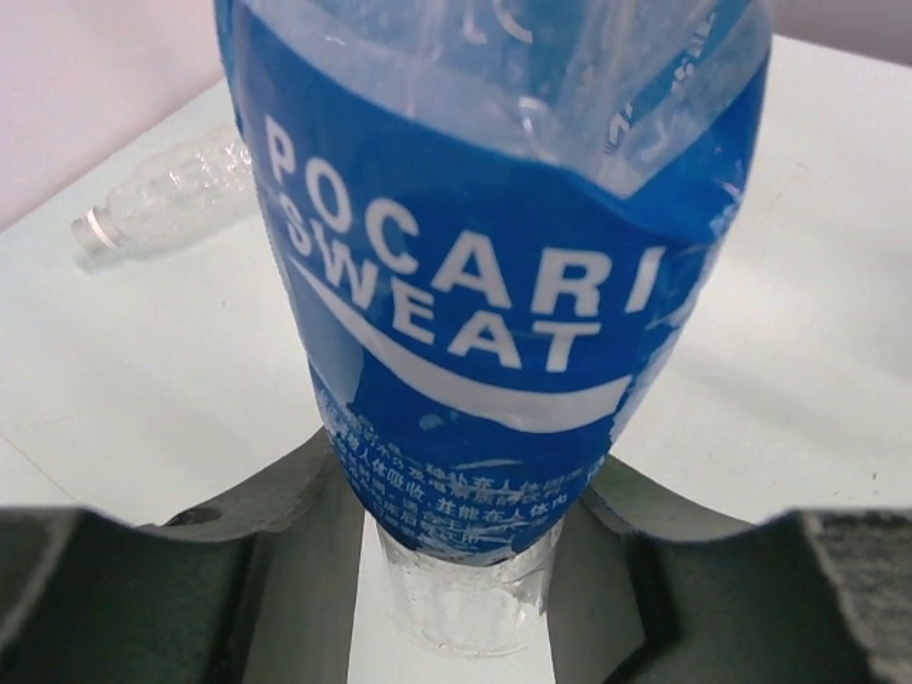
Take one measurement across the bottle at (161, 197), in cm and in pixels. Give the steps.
Physical size ≈ 6.8 cm
Edges: (145, 162), (183, 246)
Size in the image = √((183 − 145)² + (246 − 162)²) = 92 px
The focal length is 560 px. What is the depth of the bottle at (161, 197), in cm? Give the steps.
Depth = focal length × physical size / size in the image = 560 × 6.8 / 92 = 41.4 cm
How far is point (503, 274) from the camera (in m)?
0.053
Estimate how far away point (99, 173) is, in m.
0.506
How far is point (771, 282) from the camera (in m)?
0.376
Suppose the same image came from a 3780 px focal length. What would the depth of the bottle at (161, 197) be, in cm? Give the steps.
Depth = focal length × physical size / size in the image = 3780 × 6.8 / 92 = 279.4 cm
